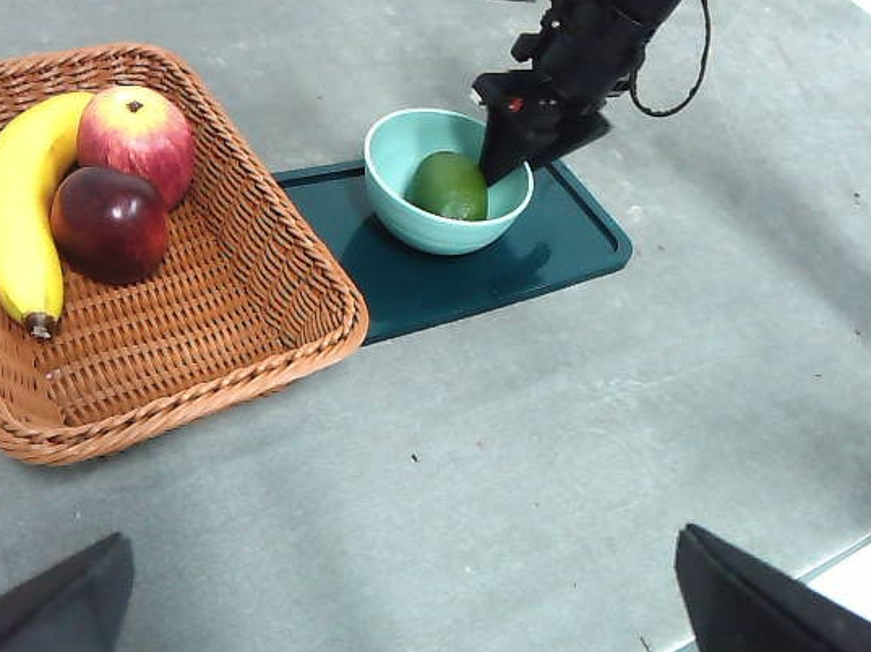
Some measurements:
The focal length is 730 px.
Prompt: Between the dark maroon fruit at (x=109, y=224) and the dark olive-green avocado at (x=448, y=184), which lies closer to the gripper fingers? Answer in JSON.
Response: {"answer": "dark maroon fruit"}

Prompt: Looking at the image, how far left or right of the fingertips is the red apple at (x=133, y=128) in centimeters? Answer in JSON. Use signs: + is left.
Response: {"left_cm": 16.0}

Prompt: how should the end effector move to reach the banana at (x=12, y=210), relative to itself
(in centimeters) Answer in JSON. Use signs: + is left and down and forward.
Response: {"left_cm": 21.9, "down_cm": -1.2, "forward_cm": 30.7}

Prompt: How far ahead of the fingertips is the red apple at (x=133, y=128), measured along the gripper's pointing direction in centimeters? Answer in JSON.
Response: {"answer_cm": 34.8}

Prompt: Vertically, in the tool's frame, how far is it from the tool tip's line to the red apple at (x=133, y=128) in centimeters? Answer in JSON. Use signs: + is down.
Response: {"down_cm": -5.3}

